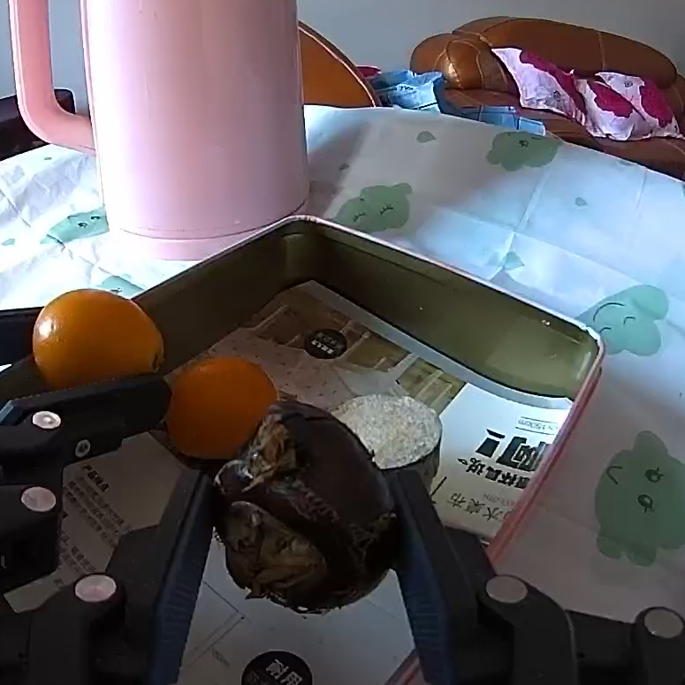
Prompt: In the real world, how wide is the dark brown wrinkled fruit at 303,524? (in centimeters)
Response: The estimated width of the dark brown wrinkled fruit at 303,524 is 3.8 cm.

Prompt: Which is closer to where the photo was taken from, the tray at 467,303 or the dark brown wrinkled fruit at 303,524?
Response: Comparing how far the tray at 467,303 and the dark brown wrinkled fruit at 303,524 are from the camera, the nearer is the dark brown wrinkled fruit.

